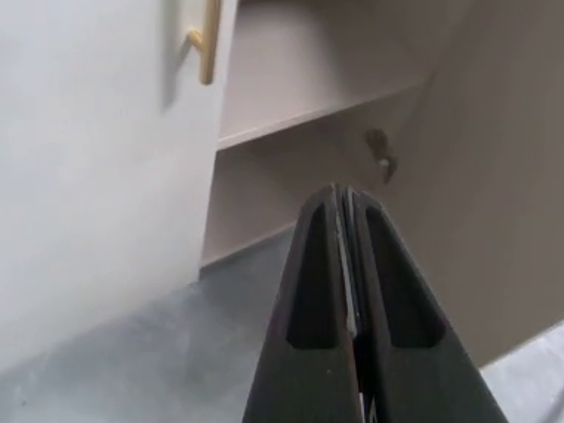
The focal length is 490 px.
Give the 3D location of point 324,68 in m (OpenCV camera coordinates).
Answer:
(0.063, -0.206, 0.702)

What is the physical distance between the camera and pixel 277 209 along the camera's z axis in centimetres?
86.4

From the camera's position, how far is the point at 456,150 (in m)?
0.738

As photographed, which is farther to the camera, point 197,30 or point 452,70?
point 452,70

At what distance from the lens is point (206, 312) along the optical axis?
33.76 inches

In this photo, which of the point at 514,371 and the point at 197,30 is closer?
the point at 197,30

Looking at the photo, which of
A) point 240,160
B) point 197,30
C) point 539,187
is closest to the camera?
point 197,30

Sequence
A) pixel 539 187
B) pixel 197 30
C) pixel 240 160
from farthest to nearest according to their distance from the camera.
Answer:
1. pixel 240 160
2. pixel 539 187
3. pixel 197 30

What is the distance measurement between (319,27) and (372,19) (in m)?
0.100

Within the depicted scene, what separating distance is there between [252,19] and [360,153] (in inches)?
12.73

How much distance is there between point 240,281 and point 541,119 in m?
0.565

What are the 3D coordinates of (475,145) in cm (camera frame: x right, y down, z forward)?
(29.0, -9.8, 70.7)

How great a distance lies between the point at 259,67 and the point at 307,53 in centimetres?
8.7

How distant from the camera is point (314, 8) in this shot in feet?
2.575

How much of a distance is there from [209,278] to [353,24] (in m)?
0.505

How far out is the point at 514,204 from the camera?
0.697 meters

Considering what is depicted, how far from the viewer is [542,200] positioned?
0.652 m

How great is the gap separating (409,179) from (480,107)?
0.654ft

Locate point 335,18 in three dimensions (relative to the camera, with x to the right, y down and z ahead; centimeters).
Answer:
(8.7, -31.0, 78.0)

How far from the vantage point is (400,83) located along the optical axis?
0.722 metres

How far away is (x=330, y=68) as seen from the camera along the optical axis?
705 mm

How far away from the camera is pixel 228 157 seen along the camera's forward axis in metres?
0.888

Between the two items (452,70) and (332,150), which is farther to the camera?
(332,150)
